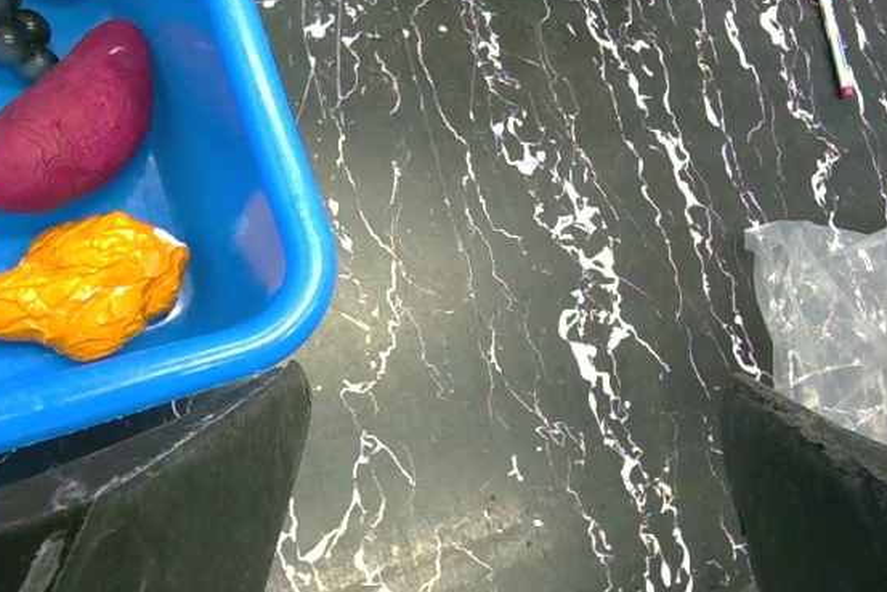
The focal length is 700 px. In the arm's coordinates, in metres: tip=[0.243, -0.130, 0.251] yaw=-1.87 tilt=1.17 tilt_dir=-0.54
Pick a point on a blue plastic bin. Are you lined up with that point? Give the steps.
Blue plastic bin: pixel (8, 401)
Spot straight below the gripper: (287, 423)
Error right in the picture ≈ -0.103 m
Error up in the picture ≈ -0.001 m
Picture right, in the arm's axes = (cos(yaw), sin(yaw)) = (cos(-1.87), sin(-1.87)) = (-0.295, -0.956)
Picture up, in the arm's axes = (-sin(yaw), cos(yaw)) = (0.956, -0.295)
Move = error right · picture right + error up · picture up = -0.103 · (-0.295, -0.956) + (-0.001) · (0.956, -0.295) = (0.029, 0.099) m
New position = tip + move = (0.243, -0.130) + (0.029, 0.099) = (0.272, -0.031) m
Distance to move = √(0.029² + 0.099²) = 0.103 m
Lined up (within 0.02 m)? 0.103 ≥ 0.02, so no
